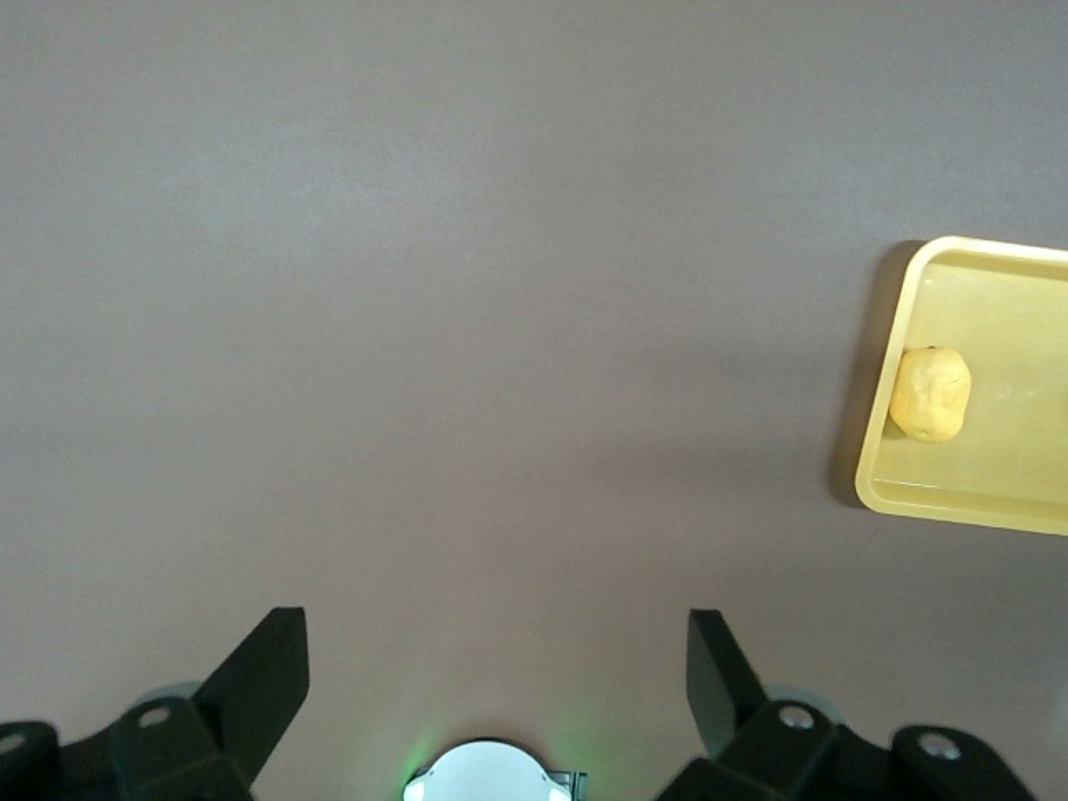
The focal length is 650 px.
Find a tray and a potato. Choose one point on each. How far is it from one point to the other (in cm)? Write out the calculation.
Tray: pixel (1002, 484), depth ≈ 63.0 cm
Potato: pixel (930, 394), depth ≈ 58.0 cm
Difference across the image ≈ 13.4 cm
Depth difference = 63.0 − 58.0 = 5.0 cm
Total distance = √(difference across the image² + depth difference²) = √(13.4² + 5.0²) = 14.3 cm
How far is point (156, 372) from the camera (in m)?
0.622
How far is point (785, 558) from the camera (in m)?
0.650
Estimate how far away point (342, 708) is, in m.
0.700
